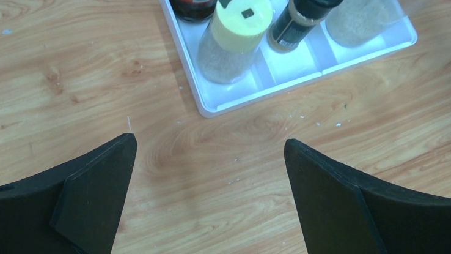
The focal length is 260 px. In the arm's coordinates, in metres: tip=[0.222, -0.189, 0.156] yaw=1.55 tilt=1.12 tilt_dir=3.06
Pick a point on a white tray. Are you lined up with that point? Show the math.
White tray: at (282, 71)
Where the gripper would land if lowered vertically: (193, 158)
Offset right in the image: about 0.102 m
Offset up in the image: about 0.104 m
Image right, in the arm's axes = (cos(yaw), sin(yaw)) = (cos(1.55), sin(1.55)) = (0.021, 1.000)
Image up, in the arm's axes = (-sin(yaw), cos(yaw)) = (-1.000, 0.021)
Move = offset right * image right + offset up * image up = 0.102 * (0.021, 1.000) + 0.104 * (-1.000, 0.021) = (-0.102, 0.104) m
Target = tip + move = (0.222, -0.189) + (-0.102, 0.104) = (0.120, -0.085) m
Length of the move = sqrt((-0.102)^2 + 0.104^2) = 0.146 m
Lined up (within 0.02 m)? 0.146 >= 0.02, so no
